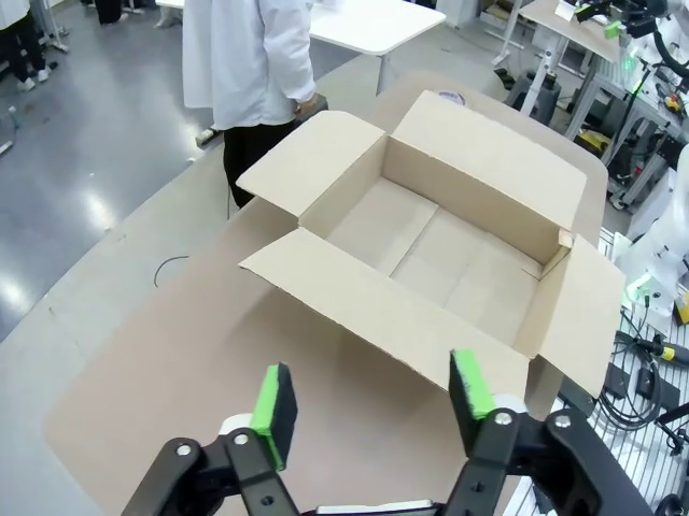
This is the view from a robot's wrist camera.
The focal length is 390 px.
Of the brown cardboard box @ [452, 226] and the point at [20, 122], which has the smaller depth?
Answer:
brown cardboard box @ [452, 226]
